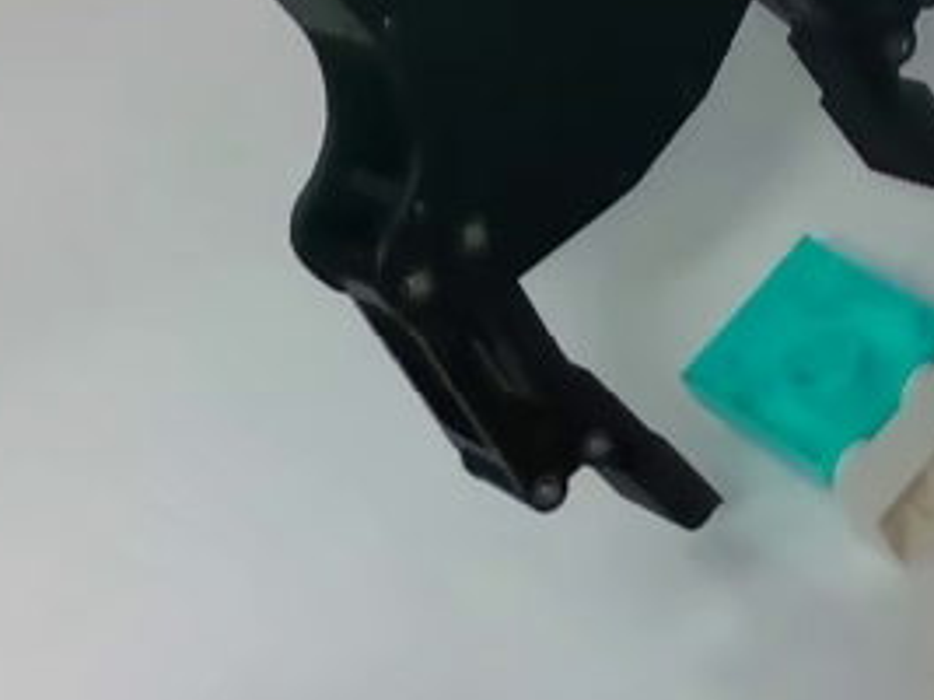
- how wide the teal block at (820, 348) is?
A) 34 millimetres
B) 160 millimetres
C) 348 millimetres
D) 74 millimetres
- A)
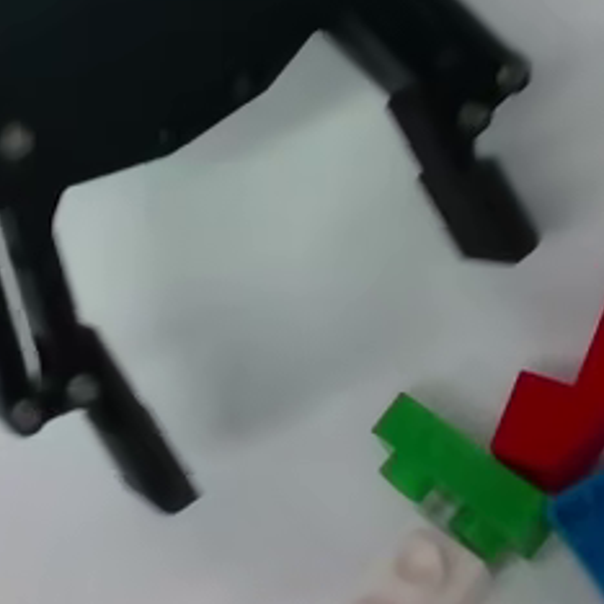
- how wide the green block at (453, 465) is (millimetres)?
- 16 millimetres
